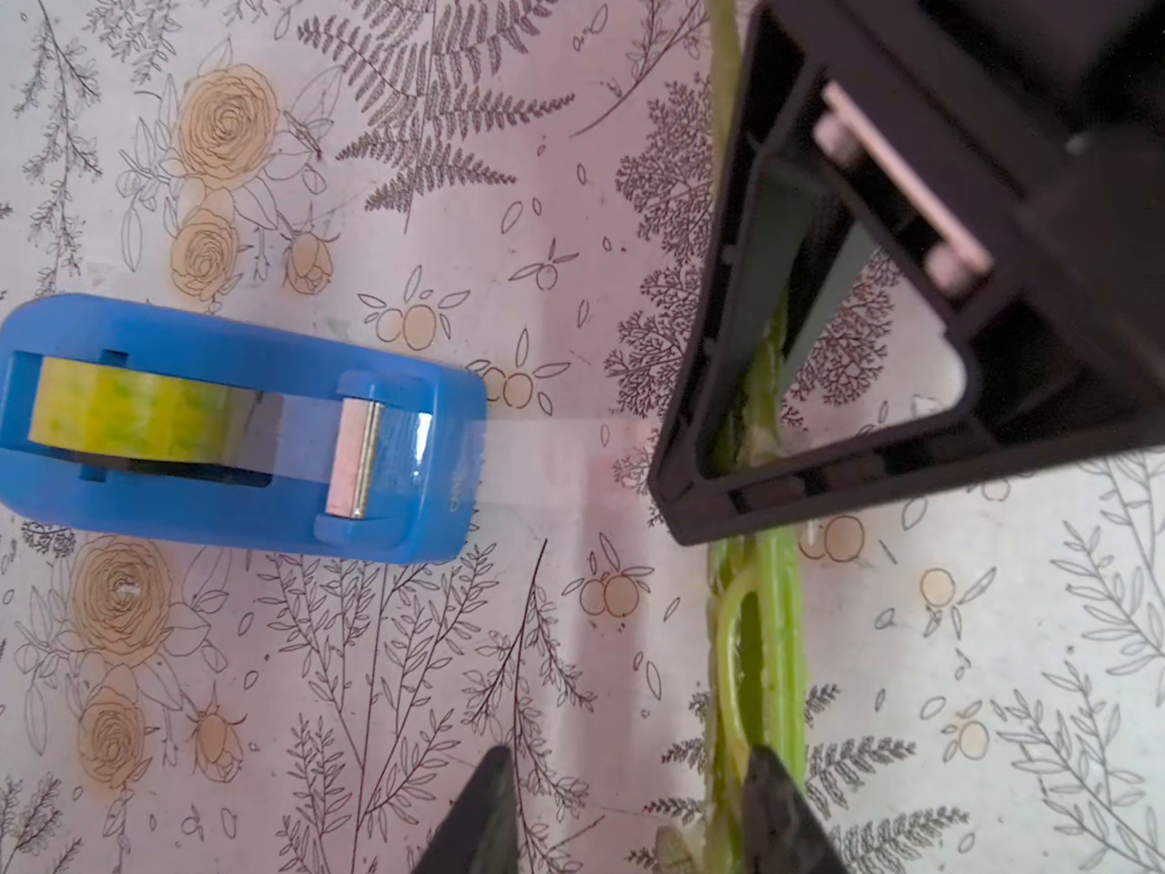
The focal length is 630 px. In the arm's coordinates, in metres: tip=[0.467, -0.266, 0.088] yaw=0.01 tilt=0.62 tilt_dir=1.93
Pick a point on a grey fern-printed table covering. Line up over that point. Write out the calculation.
Grey fern-printed table covering: pixel (341, 106)
Spot straight below the gripper: (703, 653)
Offset right in the picture ≈ -0.110 m
Offset up in the picture ≈ 0.148 m
Picture right, in the arm's axes = (cos(yaw), sin(yaw)) = (cos(0.01), sin(0.01)) = (1.000, 0.010)
Picture up, in the arm's axes = (-sin(yaw), cos(yaw)) = (-0.010, 1.000)
Move = offset right * picture right + offset up * picture up = -0.110 * (1.000, 0.010) + 0.148 * (-0.010, 1.000) = (-0.111, 0.147) m
New position = tip + move = (0.467, -0.266) + (-0.111, 0.147) = (0.356, -0.119) m
Distance to move = sqrt((-0.111)^2 + 0.147^2) = 0.184 m
Lined up to begin with (within 0.02 m)? 0.184 >= 0.02, so no
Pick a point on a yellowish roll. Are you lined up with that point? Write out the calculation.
Yellowish roll: pixel (114, 413)
Spot straight below the gripper: (703, 653)
Offset right in the picture ≈ -0.121 m
Offset up in the picture ≈ 0.054 m
Picture right, in the arm's axes = (cos(yaw), sin(yaw)) = (cos(0.01), sin(0.01)) = (1.000, 0.010)
Picture up, in the arm's axes = (-sin(yaw), cos(yaw)) = (-0.010, 1.000)
Move = offset right * picture right + offset up * picture up = -0.121 * (1.000, 0.010) + 0.054 * (-0.010, 1.000) = (-0.122, 0.053) m
New position = tip + move = (0.467, -0.266) + (-0.122, 0.053) = (0.345, -0.213) m
Distance to move = sqrt((-0.122)^2 + 0.053^2) = 0.133 m
Lined up (within 0.02 m)? 0.133 >= 0.02, so no
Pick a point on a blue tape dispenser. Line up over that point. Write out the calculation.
Blue tape dispenser: pixel (171, 425)
Spot straight below the gripper: (703, 653)
Offset right in the picture ≈ -0.113 m
Offset up in the picture ≈ 0.052 m
Picture right, in the arm's axes = (cos(yaw), sin(yaw)) = (cos(0.01), sin(0.01)) = (1.000, 0.010)
Picture up, in the arm's axes = (-sin(yaw), cos(yaw)) = (-0.010, 1.000)
Move = offset right * picture right + offset up * picture up = -0.113 * (1.000, 0.010) + 0.052 * (-0.010, 1.000) = (-0.114, 0.051) m
New position = tip + move = (0.467, -0.266) + (-0.114, 0.051) = (0.353, -0.215) m
Distance to move = sqrt((-0.114)^2 + 0.051^2) = 0.125 m
Lined up to begin with (within 0.02 m)? 0.125 >= 0.02, so no
